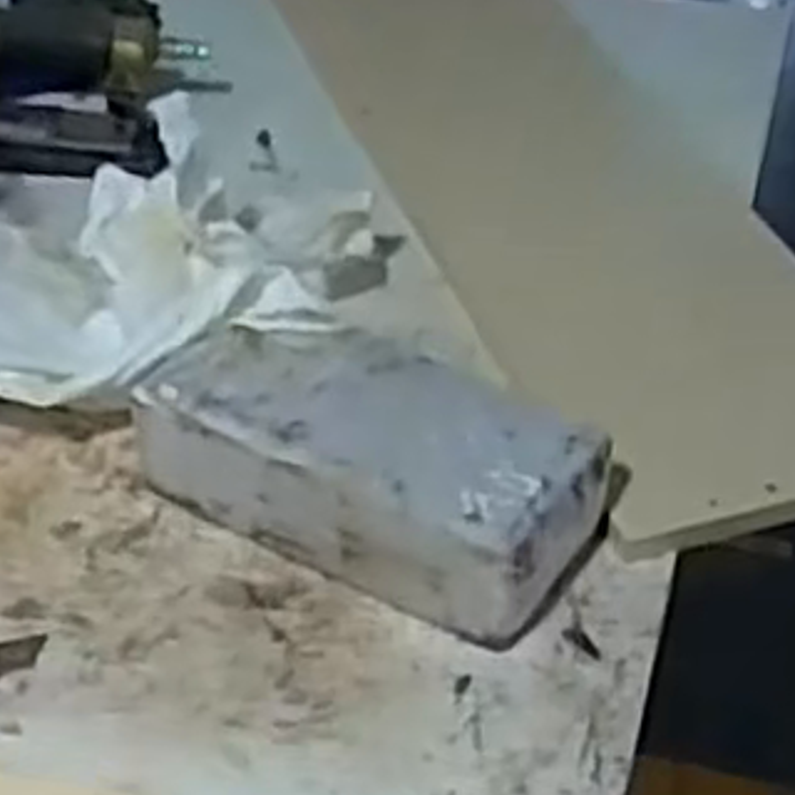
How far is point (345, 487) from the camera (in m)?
0.700
